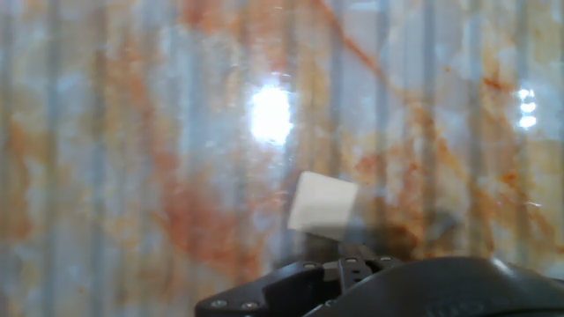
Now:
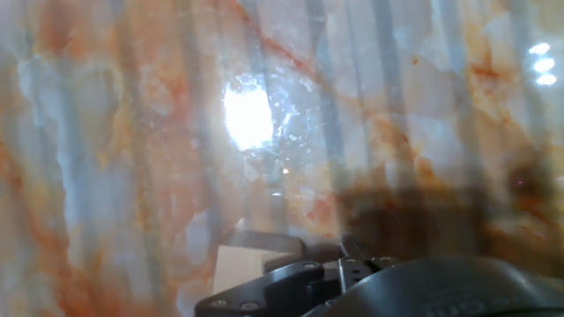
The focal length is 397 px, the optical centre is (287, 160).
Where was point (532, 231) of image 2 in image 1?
[509, 198]
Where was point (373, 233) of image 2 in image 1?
[400, 186]
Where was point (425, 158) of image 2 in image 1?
[443, 138]
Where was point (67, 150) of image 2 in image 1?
[190, 96]
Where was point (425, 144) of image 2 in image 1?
[444, 129]
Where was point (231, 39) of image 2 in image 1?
[319, 35]
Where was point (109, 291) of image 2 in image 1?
[207, 201]
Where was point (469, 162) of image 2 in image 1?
[472, 145]
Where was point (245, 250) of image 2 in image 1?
[321, 178]
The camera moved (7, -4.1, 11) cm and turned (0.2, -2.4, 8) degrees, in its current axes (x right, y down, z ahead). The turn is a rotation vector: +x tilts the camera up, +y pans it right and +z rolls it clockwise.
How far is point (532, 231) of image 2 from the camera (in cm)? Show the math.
Match in image 1: (509, 198)
Lens distortion: small
With the camera's turn undone = (509, 198) rotated by (-0.2, 2.4, -8) degrees = (535, 167)
Parallax in y = 167 - 231 = -64 px
Pixels from centre = 167 - 160 = 7 px
Depth = (focal length * move down - pixels from centre * move ahead) / parallax = (397 * (-4.1) - 7 * 11) / (-64) = (-1627.7 - 77) / (-64) = -1704.7 / (-64) = 26.6 cm
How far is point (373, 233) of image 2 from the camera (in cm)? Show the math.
Match in image 1: (400, 186)
Lens distortion: small
With the camera's turn undone = (400, 186) rotated by (-0.2, 2.4, -8) degrees = (421, 170)
Parallax in y = 170 - 233 = -63 px
Pixels from centre = 170 - 160 = 10 px
Depth = (focal length * move down - pixels from centre * move ahead) / parallax = (397 * (-4.1) - 10 * 11) / (-63) = (-1627.7 - 110) / (-63) = -1737.7 / (-63) = 27.6 cm
